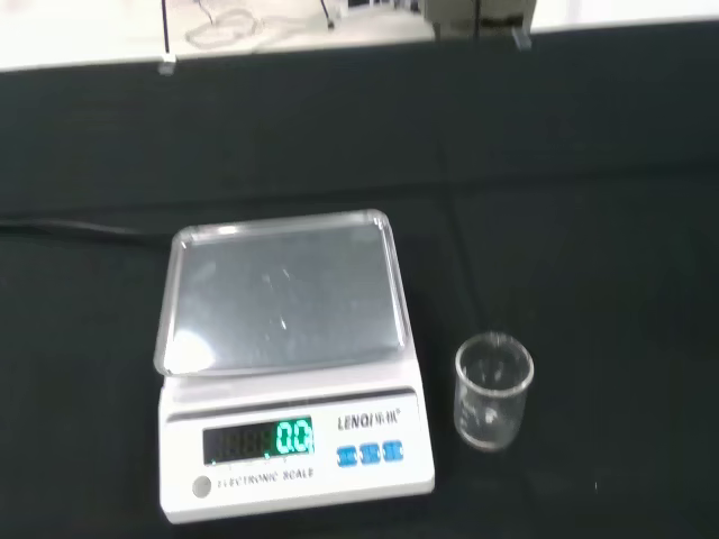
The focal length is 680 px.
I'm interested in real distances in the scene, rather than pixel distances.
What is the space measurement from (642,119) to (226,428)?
605 millimetres

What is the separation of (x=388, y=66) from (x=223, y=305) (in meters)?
0.51

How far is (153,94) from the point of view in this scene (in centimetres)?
88.4

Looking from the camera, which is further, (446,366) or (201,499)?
(446,366)

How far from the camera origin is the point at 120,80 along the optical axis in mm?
912

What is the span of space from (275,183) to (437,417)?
0.34 meters

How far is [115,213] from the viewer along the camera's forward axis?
2.359ft

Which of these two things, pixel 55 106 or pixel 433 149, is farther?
pixel 55 106

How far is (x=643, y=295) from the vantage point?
0.61 m

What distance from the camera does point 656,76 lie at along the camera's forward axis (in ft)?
2.87

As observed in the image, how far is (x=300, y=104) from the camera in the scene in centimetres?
85.7

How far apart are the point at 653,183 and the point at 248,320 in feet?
1.50

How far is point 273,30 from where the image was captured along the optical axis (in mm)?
2639

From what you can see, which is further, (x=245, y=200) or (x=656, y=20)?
(x=656, y=20)

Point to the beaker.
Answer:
(493, 391)

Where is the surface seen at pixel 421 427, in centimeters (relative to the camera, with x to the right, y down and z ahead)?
(4.1, 11.0, 47.9)

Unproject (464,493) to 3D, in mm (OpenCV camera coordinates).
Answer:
(72, 158, 486)

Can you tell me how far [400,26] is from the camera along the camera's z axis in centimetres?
264.7
